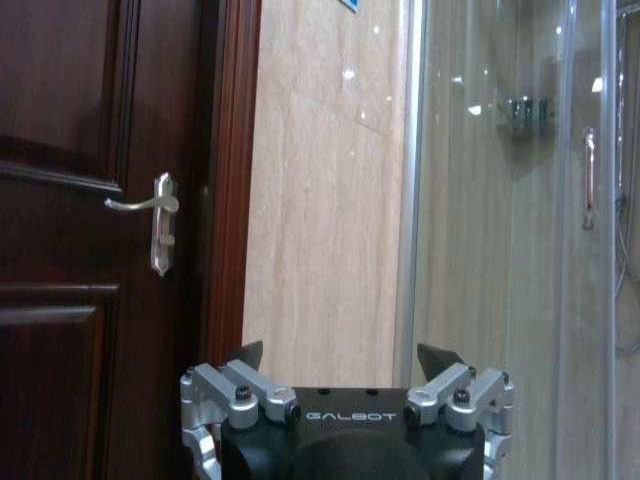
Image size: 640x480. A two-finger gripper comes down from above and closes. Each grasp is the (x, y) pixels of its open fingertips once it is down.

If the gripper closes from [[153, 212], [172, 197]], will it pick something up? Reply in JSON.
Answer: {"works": false, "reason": "finger_hits_object"}

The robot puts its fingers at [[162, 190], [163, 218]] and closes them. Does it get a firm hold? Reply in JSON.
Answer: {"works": true}

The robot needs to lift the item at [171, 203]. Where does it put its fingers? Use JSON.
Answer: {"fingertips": [[142, 193], [143, 216]]}

